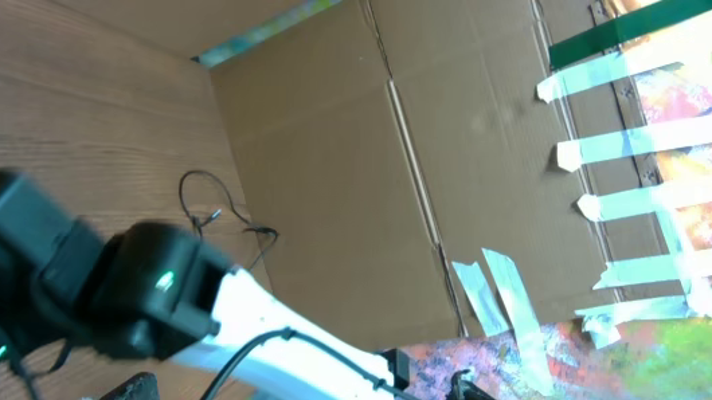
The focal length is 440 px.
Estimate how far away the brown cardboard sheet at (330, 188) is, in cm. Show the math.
True size ~ 41.7 cm
Endpoints: (251, 211), (407, 167)
Size in the image = sqrt((407 - 251)**2 + (211 - 167)**2) = 162 px
Distance from the camera = focal length * true size / size in the image = 440 * 41.7 / 162 = 113.3 cm
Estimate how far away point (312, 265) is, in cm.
111.0
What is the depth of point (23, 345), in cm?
29.0
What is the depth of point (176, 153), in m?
0.940
